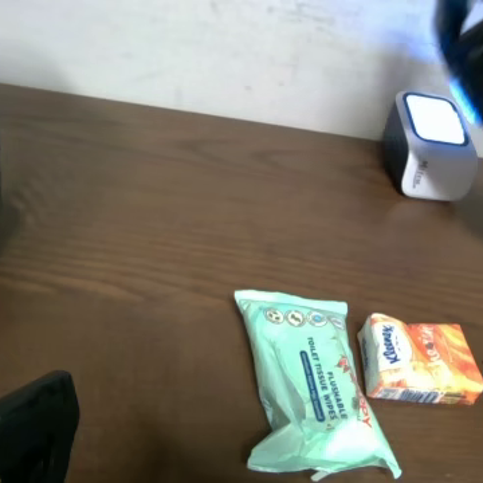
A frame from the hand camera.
Query: The wipes packet @ <326, 438> — left of the gripper or not?
Result: No
Query: Can you tell me the distance from the gripper's fingers to the small orange-white packet @ <419, 362>, in mm?
Result: 207
Query: How far away along the pointing direction is the wipes packet @ <326, 438> from the gripper fingertips, in mm?
Result: 90
Query: Using the camera on my hand, how far up or down is the wipes packet @ <326, 438> from where I point, in mm?
Result: down 122
